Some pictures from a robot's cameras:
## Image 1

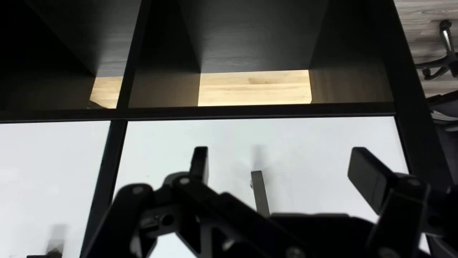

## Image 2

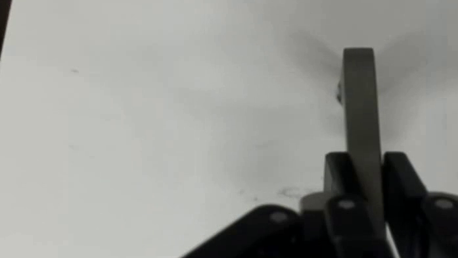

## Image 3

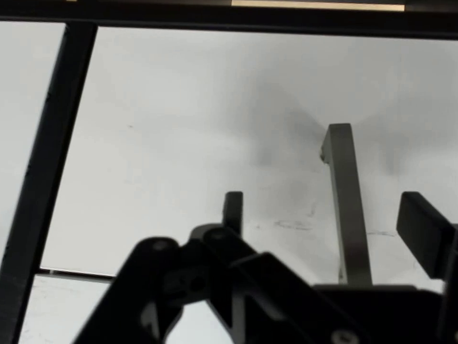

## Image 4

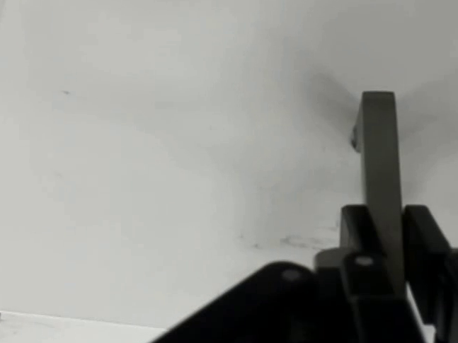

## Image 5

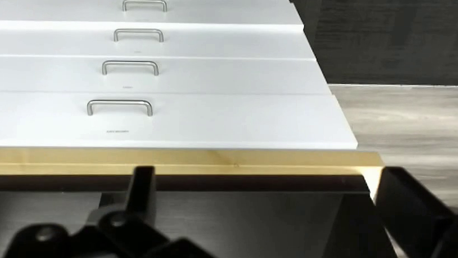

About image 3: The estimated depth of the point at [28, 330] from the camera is 204mm.
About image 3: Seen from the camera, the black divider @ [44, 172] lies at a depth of 226mm.
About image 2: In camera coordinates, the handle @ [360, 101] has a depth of 167mm.
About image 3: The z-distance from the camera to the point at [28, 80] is 248mm.
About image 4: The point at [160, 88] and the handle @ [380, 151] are 101mm apart.
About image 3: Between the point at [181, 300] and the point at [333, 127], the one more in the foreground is the point at [181, 300].
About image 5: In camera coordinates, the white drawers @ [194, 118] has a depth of 711mm.
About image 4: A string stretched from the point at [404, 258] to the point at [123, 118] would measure 128mm.
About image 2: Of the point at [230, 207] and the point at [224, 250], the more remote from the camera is the point at [230, 207].
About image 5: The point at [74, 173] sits 615mm from the camera.
